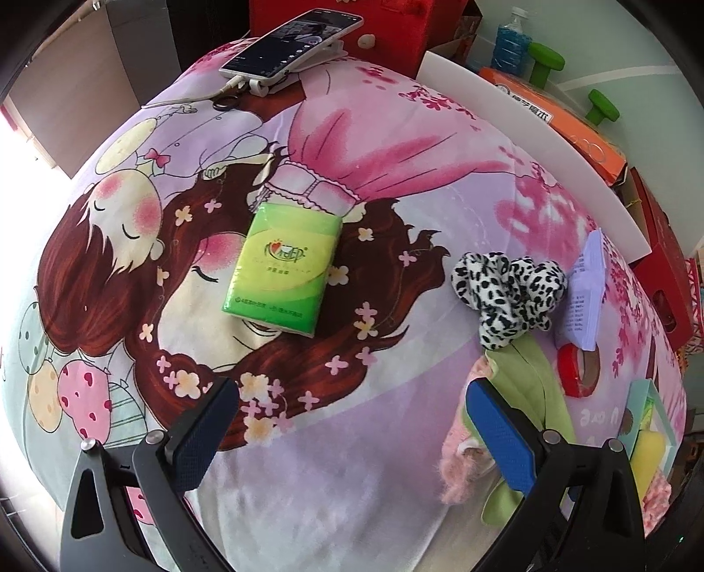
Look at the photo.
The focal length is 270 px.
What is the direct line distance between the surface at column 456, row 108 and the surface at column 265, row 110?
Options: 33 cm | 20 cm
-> 20 cm
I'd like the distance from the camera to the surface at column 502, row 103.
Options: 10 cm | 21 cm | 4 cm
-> 21 cm
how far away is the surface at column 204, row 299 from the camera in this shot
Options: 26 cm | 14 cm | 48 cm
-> 14 cm
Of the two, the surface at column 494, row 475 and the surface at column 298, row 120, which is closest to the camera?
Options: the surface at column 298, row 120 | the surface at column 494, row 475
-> the surface at column 494, row 475
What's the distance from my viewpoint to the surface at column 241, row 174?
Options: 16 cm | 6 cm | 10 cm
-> 16 cm
